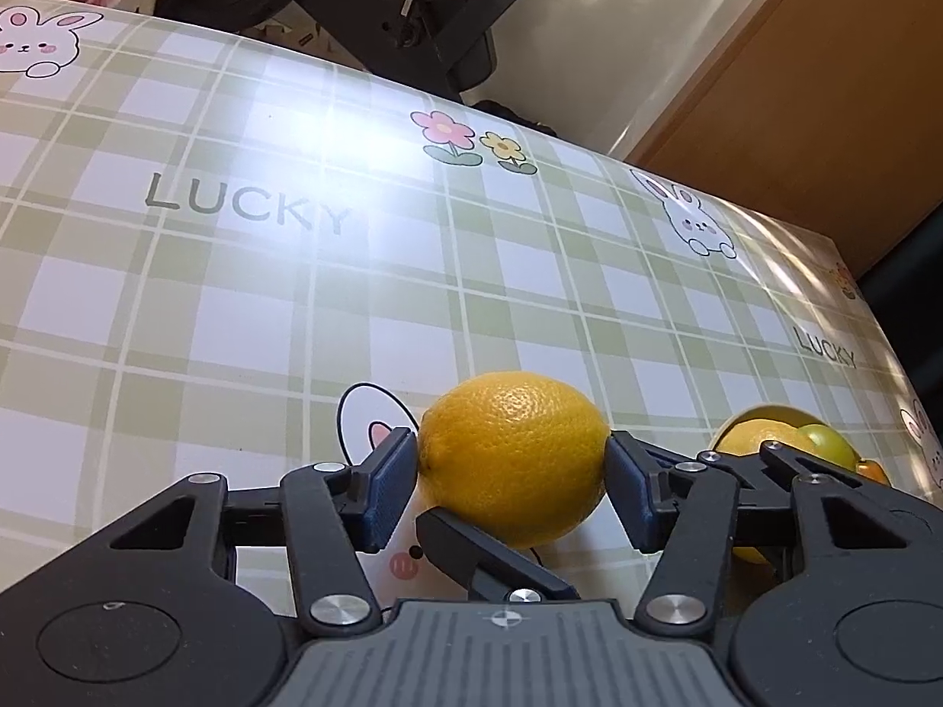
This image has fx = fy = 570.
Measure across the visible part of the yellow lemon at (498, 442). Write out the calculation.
Actual span ≈ 5.2 cm
Endpoints: (430, 406), (600, 498)
Span in pixels = √((600 − 430)² + (498 − 406)²) = 193 px
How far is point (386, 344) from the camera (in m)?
0.208
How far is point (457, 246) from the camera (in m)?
0.260
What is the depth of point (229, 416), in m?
0.161
